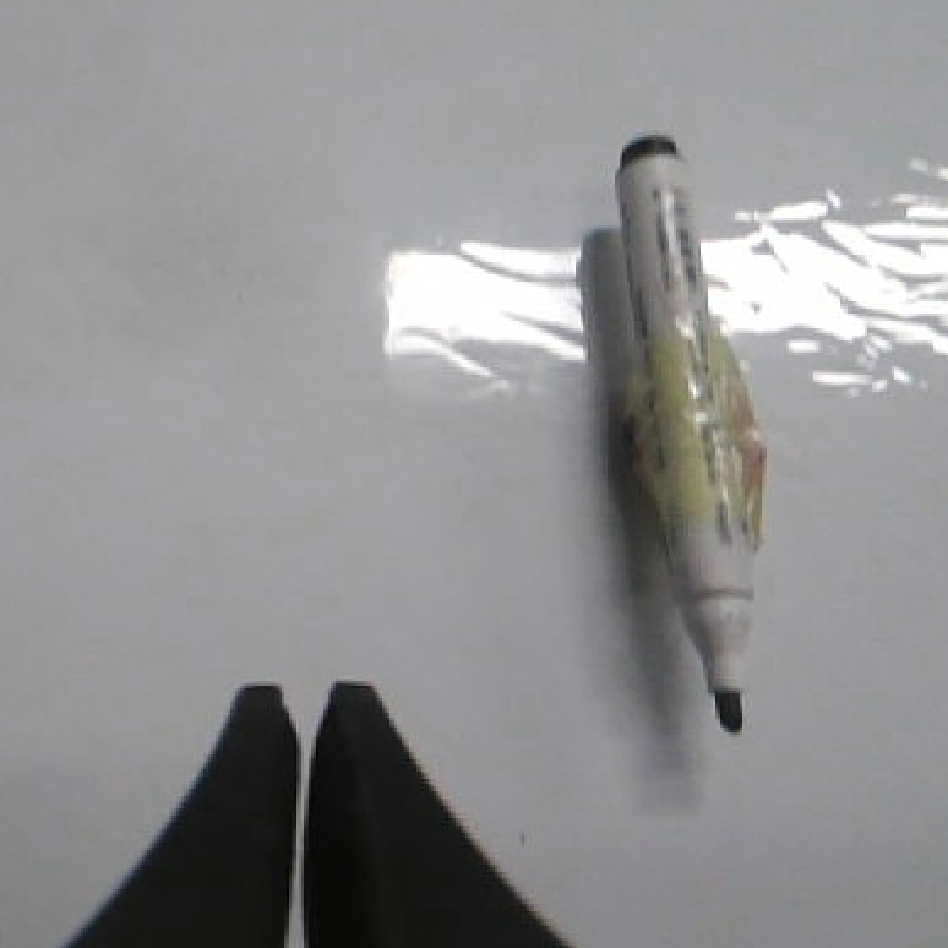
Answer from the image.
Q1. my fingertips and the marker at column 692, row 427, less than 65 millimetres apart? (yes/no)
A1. no

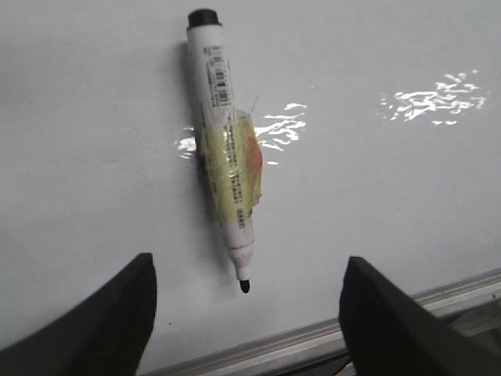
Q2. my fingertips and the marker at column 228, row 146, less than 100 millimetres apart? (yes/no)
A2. yes

